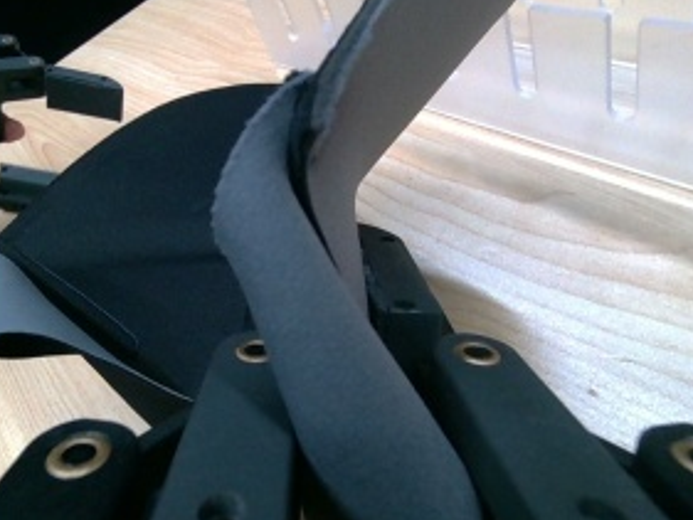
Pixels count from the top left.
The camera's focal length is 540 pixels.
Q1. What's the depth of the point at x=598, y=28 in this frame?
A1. Depth: 19.4 centimeters.

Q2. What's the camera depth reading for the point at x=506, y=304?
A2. 20.5 centimeters from the camera.

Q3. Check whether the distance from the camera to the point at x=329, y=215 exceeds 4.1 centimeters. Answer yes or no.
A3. Yes

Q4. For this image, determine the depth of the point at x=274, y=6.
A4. Looks like 30.8 centimeters.

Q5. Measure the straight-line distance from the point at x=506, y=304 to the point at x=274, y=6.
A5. 21.9 centimeters or so.

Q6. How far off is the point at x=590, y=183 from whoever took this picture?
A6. Somewhere near 22.9 centimeters.

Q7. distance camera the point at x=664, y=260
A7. It's roughly 20.0 centimeters from the lens.

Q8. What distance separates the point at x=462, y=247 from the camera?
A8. Maybe 22.6 centimeters.

